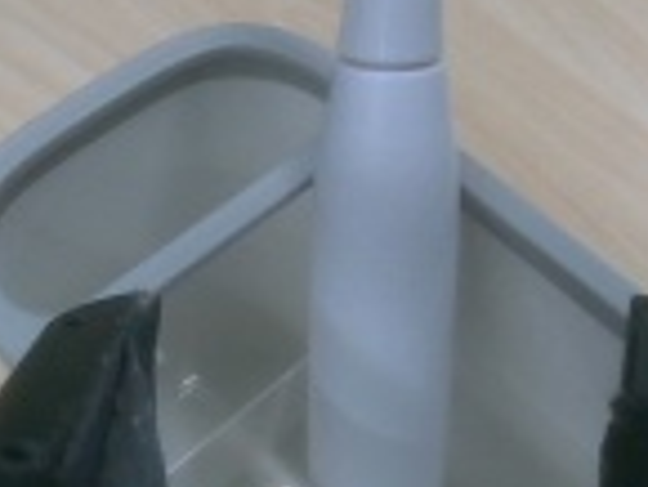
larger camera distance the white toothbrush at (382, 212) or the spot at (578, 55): The spot at (578, 55)
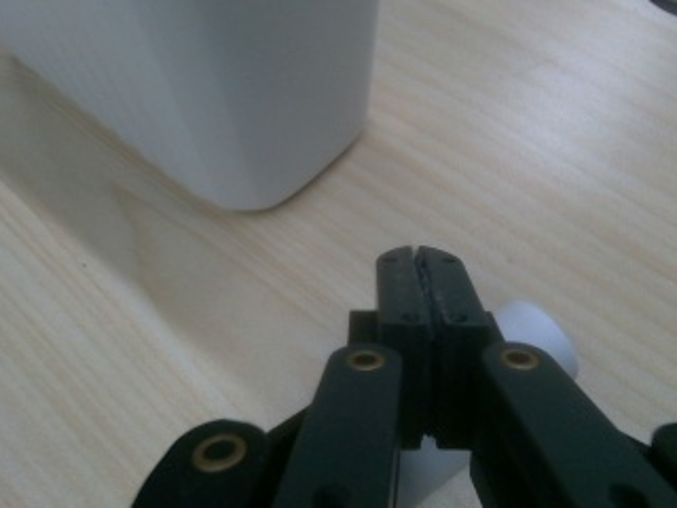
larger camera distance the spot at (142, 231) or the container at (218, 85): The spot at (142, 231)
